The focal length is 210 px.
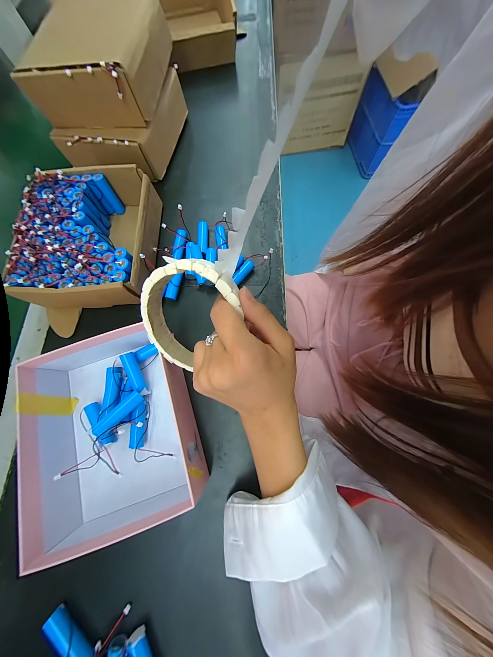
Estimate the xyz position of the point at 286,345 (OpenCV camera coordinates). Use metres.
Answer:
(0.029, 0.012, 0.151)

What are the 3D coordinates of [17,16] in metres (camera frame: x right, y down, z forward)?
(-0.265, -0.361, 0.240)

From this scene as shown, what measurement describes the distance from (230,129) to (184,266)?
0.37 meters

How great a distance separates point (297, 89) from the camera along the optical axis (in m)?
1.07

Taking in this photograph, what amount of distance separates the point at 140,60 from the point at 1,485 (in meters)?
0.50

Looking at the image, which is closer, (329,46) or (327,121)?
(329,46)

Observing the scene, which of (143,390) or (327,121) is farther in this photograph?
(327,121)

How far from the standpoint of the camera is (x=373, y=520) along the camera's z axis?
20.1 centimetres

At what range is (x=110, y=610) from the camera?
0.19 metres

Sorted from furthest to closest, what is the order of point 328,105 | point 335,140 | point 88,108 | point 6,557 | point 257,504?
point 335,140 > point 328,105 > point 88,108 > point 6,557 > point 257,504

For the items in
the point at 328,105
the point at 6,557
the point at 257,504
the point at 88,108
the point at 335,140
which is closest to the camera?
the point at 257,504

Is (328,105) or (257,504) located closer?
(257,504)

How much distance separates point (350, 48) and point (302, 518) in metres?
1.74

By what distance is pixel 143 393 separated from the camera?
0.739 ft

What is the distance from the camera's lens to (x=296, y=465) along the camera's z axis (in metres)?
0.16

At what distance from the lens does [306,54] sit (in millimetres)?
966

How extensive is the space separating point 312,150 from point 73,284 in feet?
5.80

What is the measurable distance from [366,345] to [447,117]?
0.25 m

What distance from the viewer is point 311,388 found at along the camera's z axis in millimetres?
385

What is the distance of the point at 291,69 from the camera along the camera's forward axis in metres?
1.00

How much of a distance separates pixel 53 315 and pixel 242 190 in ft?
1.03

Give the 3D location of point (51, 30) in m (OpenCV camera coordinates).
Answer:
(-0.245, -0.374, 0.260)

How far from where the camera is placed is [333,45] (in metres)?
0.98
